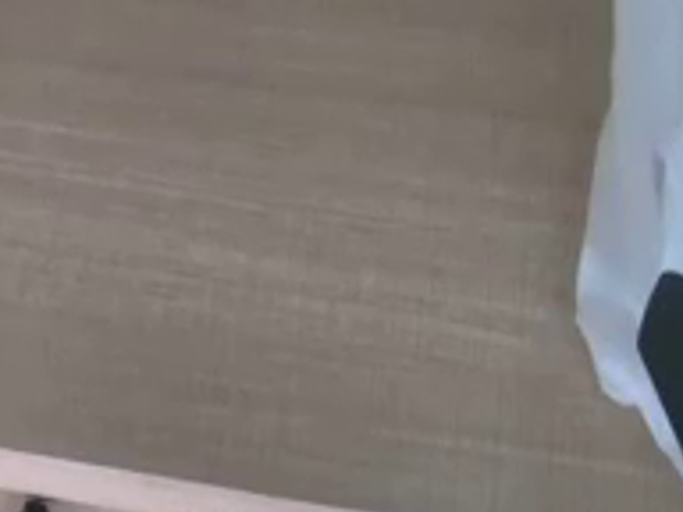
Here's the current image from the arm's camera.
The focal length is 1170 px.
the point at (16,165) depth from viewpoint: 37.4 centimetres.
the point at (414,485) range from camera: 33.2 centimetres.
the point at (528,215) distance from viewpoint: 39.0 centimetres.
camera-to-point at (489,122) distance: 40.9 centimetres.
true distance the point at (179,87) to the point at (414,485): 15.9 centimetres.
